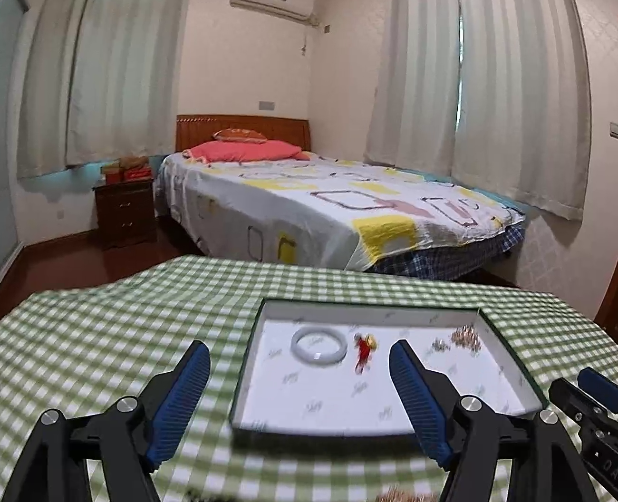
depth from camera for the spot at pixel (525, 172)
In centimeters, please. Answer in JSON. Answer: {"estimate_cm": 129.7}
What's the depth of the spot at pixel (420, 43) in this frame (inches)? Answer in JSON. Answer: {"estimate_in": 63.1}
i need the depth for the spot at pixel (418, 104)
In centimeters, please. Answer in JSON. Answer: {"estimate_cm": 177.4}
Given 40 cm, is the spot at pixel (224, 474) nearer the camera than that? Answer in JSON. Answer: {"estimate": true}
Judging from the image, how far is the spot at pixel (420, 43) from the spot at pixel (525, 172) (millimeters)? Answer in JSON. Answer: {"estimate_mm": 1160}
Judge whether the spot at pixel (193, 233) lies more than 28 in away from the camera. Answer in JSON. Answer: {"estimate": true}
